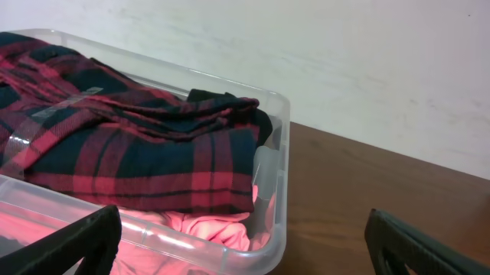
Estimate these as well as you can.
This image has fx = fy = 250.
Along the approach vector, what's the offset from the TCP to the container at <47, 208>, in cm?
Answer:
5.5
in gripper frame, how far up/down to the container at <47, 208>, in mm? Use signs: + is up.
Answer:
-40
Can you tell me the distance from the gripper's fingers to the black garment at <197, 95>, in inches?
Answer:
11.0
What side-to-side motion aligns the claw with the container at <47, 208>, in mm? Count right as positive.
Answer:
-129
